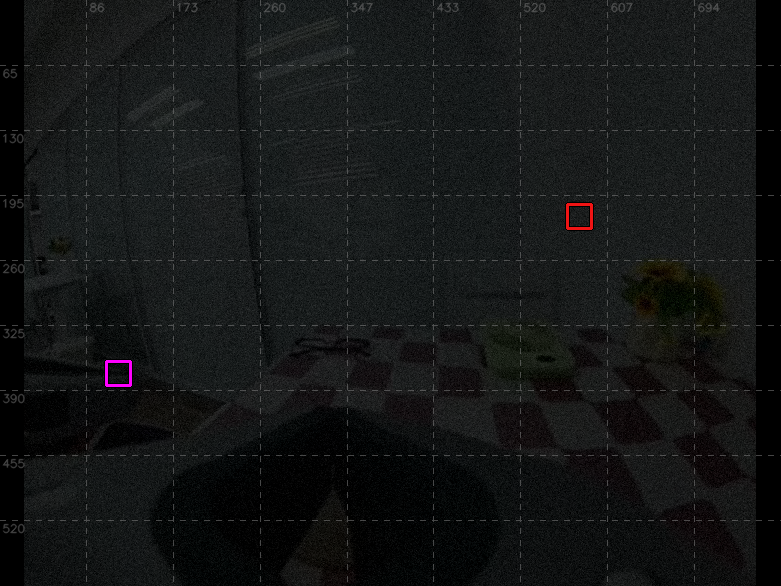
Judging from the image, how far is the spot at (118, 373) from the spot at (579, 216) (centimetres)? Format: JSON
{"estimate_cm": 114}
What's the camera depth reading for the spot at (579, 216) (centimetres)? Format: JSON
{"estimate_cm": 87}
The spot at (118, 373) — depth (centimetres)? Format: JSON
{"estimate_cm": 12}
